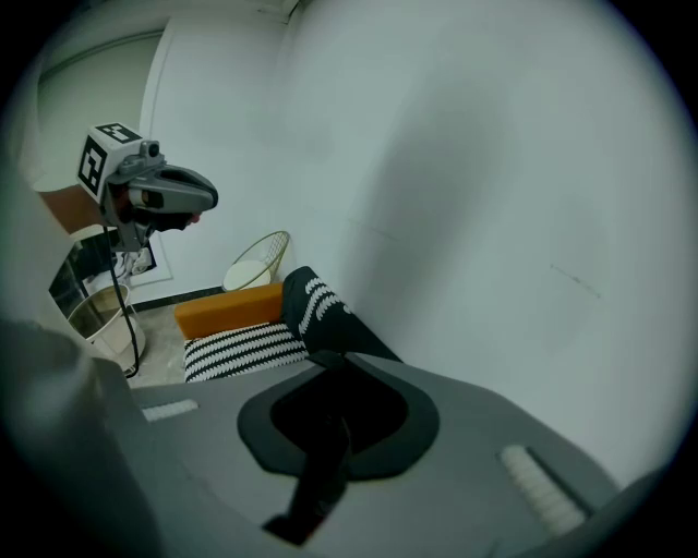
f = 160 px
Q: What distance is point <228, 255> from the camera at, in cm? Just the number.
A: 154.8
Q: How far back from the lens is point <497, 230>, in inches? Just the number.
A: 8.7
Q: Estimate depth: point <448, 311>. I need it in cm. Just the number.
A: 31.9
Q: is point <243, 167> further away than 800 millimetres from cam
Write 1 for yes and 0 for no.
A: 1
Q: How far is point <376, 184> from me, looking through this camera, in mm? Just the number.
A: 427
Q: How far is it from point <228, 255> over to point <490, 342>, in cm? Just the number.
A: 204.9
